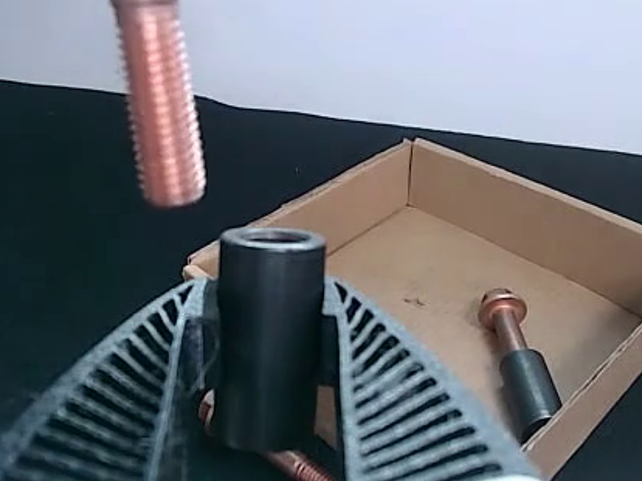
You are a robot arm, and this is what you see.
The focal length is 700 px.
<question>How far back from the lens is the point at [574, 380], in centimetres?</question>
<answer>The point at [574, 380] sits about 30.7 centimetres away.</answer>
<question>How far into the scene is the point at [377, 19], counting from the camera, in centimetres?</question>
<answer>Around 46.5 centimetres.</answer>
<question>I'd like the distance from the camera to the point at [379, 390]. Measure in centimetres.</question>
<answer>It's about 10.4 centimetres away.</answer>
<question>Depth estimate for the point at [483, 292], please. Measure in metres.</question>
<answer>Approximately 0.357 metres.</answer>
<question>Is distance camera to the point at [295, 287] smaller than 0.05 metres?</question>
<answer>no</answer>
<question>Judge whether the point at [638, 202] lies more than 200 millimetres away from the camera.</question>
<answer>yes</answer>
